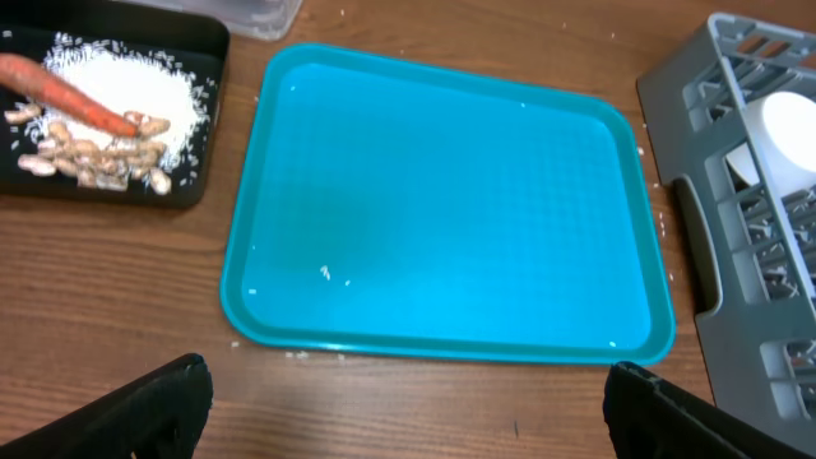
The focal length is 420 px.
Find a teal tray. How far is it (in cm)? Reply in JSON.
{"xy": [443, 237], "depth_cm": 38.9}
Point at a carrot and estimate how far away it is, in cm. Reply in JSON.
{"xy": [27, 78], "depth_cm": 32.9}
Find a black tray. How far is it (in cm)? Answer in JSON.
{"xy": [188, 36], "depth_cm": 38.7}
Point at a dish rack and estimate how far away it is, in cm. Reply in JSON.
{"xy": [774, 371], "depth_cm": 34.9}
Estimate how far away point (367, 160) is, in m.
0.40
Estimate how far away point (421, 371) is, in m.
0.34
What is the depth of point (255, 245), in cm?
34.6
